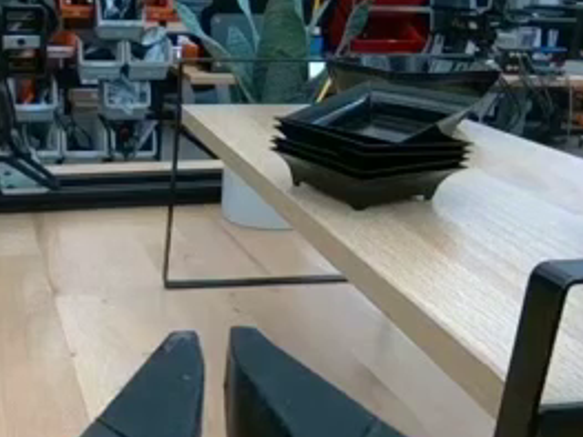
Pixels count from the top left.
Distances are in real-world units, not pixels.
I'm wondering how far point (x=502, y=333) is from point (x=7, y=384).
31.1 cm

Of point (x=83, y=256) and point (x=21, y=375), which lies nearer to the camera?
point (x=21, y=375)

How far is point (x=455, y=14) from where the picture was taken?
494.4 cm

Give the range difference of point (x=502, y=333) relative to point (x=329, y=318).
-34.0 cm

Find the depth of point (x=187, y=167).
88.1 cm

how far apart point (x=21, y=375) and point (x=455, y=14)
487.8 cm

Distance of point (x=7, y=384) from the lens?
41.2 cm

